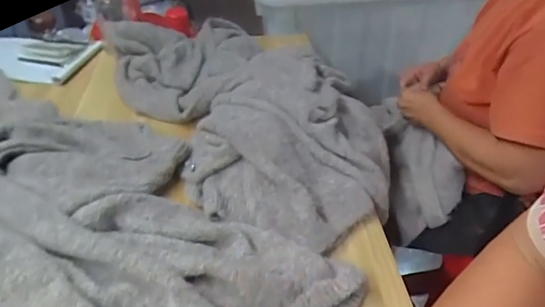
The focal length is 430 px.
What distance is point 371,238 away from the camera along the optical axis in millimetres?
666

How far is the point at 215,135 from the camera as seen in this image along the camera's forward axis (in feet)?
2.28

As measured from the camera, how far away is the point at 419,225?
83.9 centimetres

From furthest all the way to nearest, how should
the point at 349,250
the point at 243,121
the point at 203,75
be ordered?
the point at 203,75 > the point at 243,121 > the point at 349,250

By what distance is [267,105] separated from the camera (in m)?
0.75

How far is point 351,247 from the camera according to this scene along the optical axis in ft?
2.10

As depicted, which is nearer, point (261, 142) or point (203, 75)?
point (261, 142)

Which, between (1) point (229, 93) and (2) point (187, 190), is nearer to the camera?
(2) point (187, 190)

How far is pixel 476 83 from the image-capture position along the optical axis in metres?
0.76

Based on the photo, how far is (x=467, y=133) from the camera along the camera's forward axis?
0.70 metres

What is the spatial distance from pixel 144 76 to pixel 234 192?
369 mm

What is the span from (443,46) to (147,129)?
104.2cm

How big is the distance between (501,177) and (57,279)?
0.64 metres

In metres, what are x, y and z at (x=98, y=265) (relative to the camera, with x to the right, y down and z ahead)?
(-0.199, 0.128, 0.496)

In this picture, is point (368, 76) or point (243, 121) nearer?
point (243, 121)

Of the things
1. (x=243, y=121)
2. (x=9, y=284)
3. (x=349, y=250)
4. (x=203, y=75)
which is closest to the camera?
(x=9, y=284)

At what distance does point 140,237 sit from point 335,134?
353 mm

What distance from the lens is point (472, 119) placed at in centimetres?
72.4

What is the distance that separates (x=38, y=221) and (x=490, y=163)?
646 mm

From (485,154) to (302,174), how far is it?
28.8 centimetres

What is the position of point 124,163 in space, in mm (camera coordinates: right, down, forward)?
(-236, 16, 690)

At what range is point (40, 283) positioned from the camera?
0.46 meters

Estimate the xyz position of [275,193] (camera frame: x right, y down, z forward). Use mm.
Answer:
(5, 59, 649)
